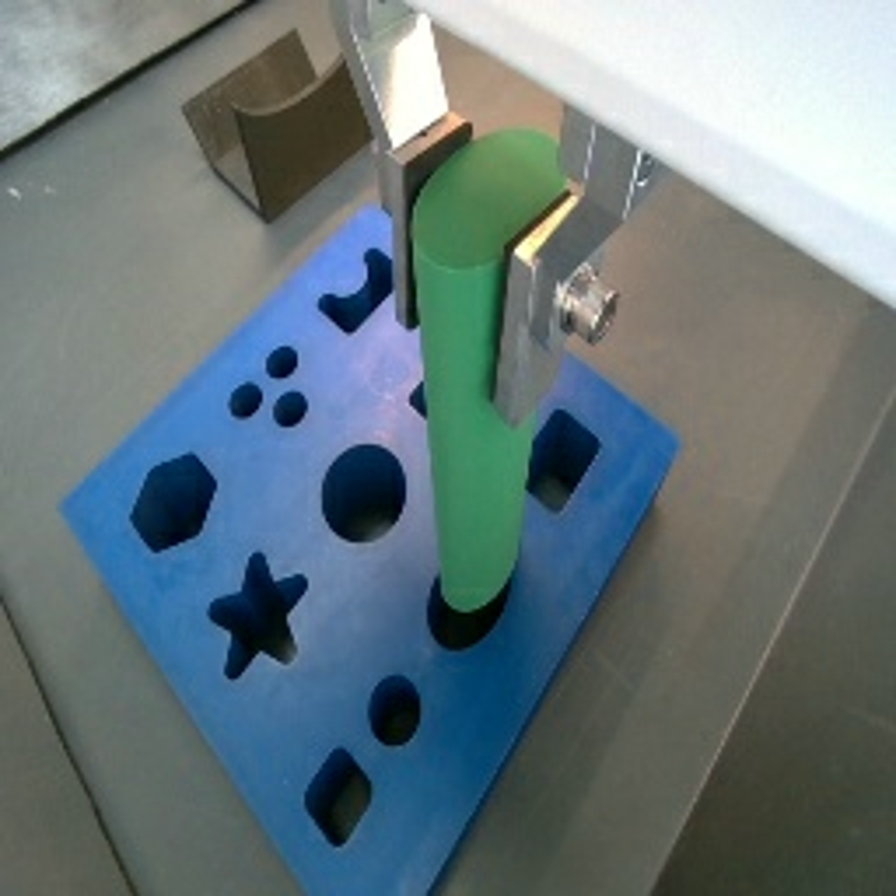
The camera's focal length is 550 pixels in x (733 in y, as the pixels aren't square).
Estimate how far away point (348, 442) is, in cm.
28.7
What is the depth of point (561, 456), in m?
0.315
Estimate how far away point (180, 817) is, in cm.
26.2
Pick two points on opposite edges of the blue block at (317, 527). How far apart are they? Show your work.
Actual size ≈ 22.8 cm
Edge pixels: (160, 406), (537, 697)
Apparent size = √((537 − 160)² + (697 − 406)²) = 476 px
